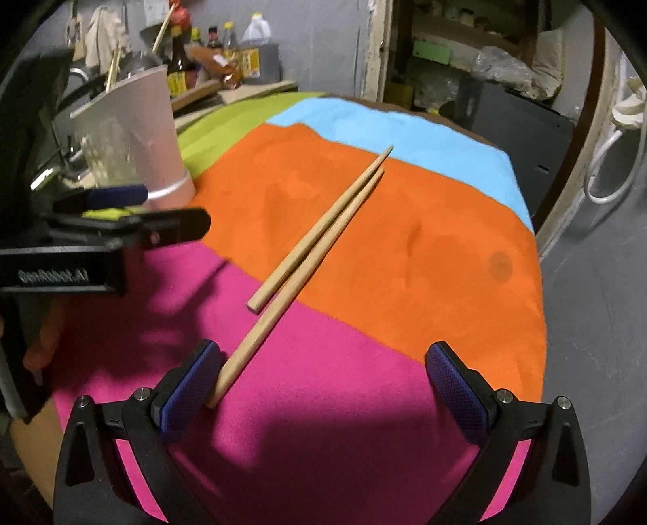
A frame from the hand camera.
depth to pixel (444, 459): 7.9 cm
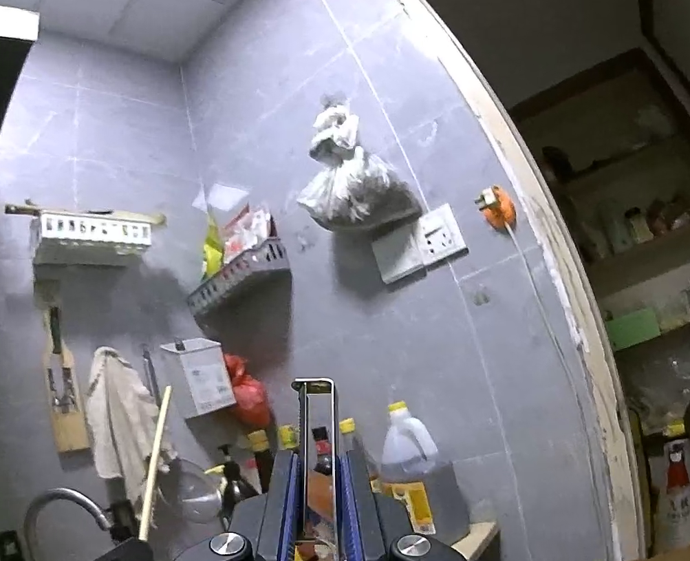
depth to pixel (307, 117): 93.9 cm
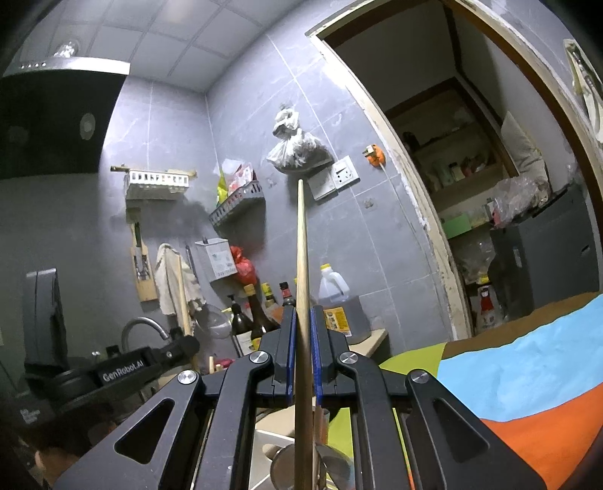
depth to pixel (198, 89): 114.0 cm
